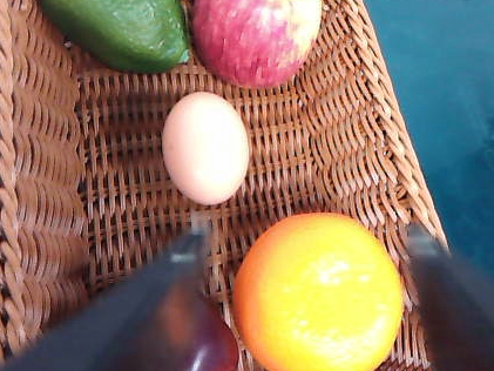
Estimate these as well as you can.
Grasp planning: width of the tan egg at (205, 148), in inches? 1.7 inches
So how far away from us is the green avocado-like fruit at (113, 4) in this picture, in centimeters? 26.6 centimeters
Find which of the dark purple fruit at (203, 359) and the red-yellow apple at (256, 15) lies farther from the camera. the red-yellow apple
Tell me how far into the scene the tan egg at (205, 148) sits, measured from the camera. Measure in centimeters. 26.0 centimeters
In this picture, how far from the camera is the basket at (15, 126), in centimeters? 22.7 centimeters
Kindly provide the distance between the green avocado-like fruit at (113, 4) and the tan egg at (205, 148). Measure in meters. 0.086 meters
